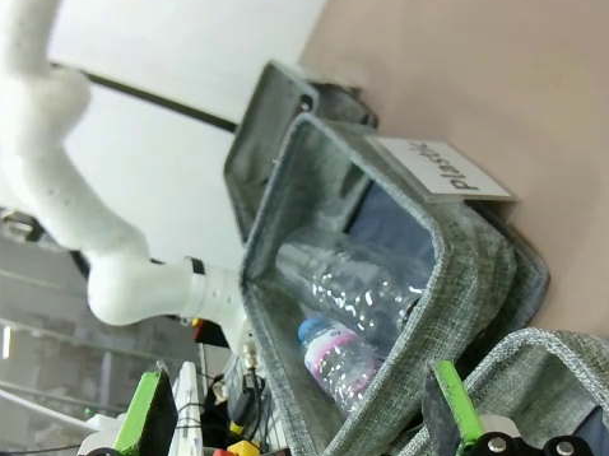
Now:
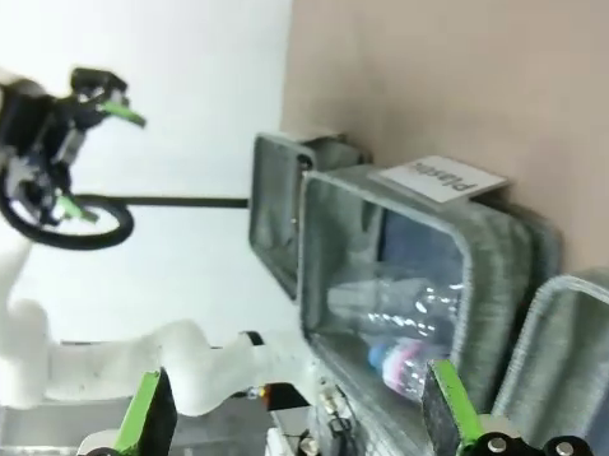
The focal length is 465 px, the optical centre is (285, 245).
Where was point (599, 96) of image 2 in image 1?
out of view
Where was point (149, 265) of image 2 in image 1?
[123, 160]
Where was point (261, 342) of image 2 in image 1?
[203, 272]
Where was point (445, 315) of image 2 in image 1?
[391, 316]
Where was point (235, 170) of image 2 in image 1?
[235, 90]
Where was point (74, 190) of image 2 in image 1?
[73, 62]
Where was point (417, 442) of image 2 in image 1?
[314, 438]
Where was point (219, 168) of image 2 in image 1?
[224, 87]
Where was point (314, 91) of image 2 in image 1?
[343, 38]
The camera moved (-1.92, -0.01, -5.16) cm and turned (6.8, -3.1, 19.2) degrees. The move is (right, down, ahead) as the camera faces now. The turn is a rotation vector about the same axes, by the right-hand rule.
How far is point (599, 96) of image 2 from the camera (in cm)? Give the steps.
Same point in image 1: out of view, so can't triangulate
Depth by eye ≈ 27.3 cm
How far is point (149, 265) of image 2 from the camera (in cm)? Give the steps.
Same point in image 1: (123, 160)
Lens distortion: too large to triangulate
Depth by eye ≈ 145.0 cm
